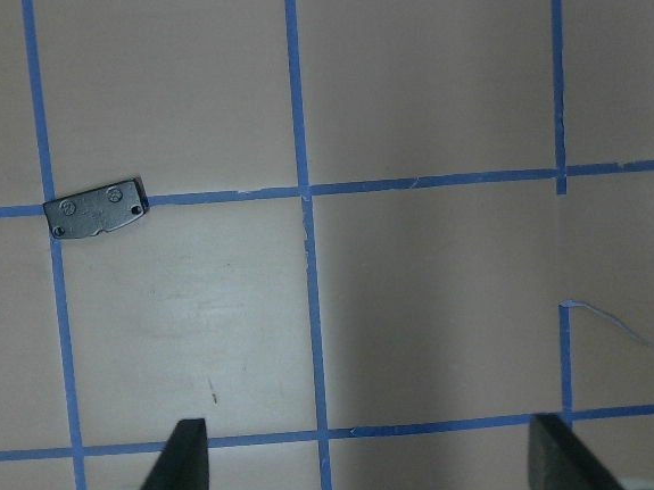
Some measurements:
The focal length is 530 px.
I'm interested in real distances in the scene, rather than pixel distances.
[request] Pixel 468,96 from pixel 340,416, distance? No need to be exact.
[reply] 33 centimeters
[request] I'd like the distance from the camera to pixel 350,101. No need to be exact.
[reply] 49 centimeters
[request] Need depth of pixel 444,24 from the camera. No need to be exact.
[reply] 49 centimeters
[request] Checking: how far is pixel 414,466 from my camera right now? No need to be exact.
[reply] 53 centimeters
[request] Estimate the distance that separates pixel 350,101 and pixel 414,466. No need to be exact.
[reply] 36 centimeters
